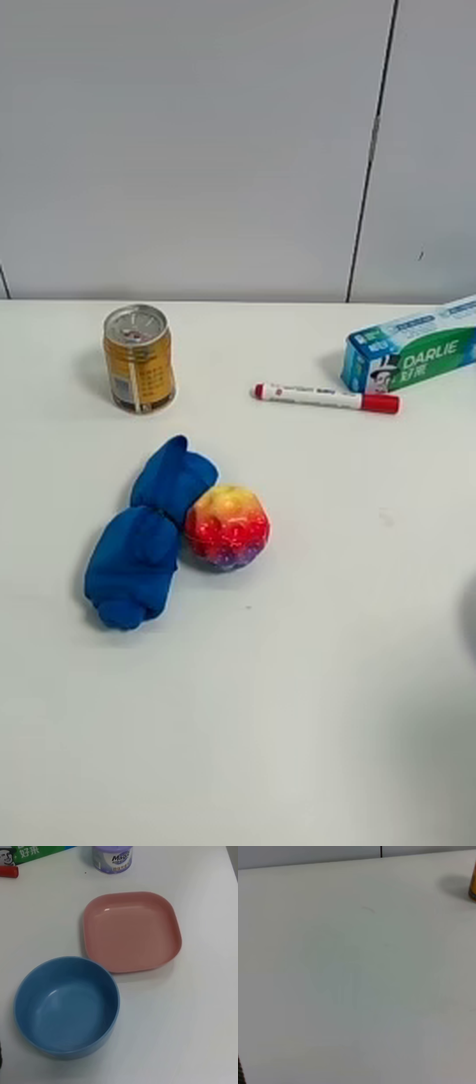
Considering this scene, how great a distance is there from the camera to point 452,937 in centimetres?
41.6

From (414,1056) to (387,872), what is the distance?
41.4cm

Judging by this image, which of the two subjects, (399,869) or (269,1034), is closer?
(269,1034)

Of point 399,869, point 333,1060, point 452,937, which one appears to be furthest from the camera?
point 399,869

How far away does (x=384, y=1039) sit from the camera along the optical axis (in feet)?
1.047

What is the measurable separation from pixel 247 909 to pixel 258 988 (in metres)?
0.208

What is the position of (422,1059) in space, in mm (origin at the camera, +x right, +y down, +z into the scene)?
(80, 114, 301)

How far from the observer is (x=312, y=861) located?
61.3 cm

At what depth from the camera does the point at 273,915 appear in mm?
493

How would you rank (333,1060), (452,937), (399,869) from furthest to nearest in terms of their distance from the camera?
(399,869) > (452,937) > (333,1060)

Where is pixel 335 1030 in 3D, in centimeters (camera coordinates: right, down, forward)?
(-2.8, 8.7, 33.3)

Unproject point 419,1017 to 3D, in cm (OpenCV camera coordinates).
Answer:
(8.5, 7.1, 33.3)

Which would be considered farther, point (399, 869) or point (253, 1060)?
point (399, 869)

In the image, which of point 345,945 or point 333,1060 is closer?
point 333,1060

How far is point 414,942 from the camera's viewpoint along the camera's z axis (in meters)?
0.416

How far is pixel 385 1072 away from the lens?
11.66 inches

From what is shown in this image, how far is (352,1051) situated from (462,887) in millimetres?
394

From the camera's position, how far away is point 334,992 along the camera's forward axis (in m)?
0.370

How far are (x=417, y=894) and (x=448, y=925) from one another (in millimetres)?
106

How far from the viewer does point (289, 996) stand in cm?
37.3

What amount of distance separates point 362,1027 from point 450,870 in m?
0.414

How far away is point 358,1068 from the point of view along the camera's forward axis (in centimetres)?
30.2

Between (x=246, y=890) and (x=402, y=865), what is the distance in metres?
0.362
